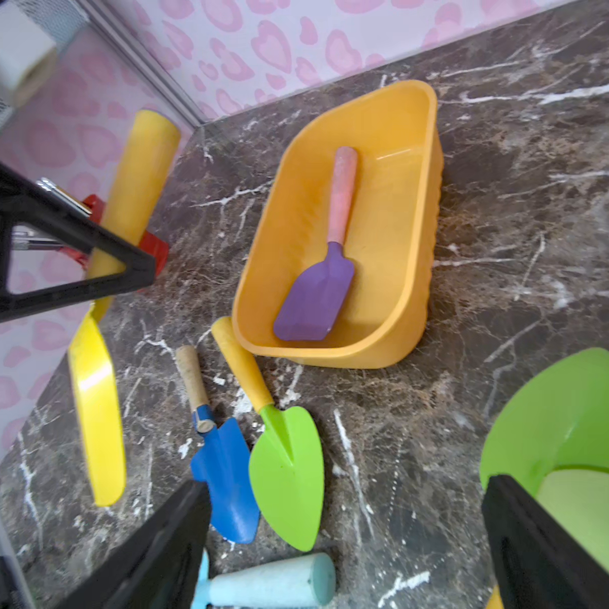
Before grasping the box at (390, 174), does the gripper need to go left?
no

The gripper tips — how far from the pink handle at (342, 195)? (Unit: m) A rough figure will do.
approx. 0.29 meters

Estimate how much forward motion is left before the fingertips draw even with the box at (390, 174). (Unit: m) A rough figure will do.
approx. 0.31 meters

